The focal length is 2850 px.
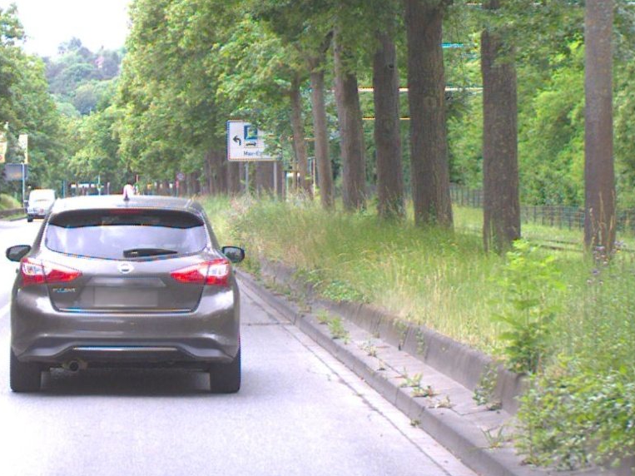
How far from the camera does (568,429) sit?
15879mm

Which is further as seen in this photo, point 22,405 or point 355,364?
point 355,364

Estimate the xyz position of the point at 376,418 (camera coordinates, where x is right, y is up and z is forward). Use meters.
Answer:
(0.40, -1.22, 19.39)

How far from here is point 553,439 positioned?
14.7 meters

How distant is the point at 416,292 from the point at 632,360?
13.6 m

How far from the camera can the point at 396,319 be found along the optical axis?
91.6ft

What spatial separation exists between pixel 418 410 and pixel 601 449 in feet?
20.8

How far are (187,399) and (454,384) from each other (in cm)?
194

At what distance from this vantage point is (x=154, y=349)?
67.6 feet

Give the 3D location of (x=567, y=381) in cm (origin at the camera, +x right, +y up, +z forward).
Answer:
(140, -80, 1614)

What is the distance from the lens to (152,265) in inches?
815

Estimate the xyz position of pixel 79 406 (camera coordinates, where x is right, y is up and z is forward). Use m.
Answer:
(-1.69, -1.19, 20.18)

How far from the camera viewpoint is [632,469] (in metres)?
13.5

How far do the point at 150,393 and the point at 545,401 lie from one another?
5.56m

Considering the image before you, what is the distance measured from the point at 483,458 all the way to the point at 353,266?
20.0 m

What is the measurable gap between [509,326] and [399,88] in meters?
30.7

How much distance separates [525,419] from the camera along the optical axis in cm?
1729

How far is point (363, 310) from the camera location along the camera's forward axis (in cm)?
3226

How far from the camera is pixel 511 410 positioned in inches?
706
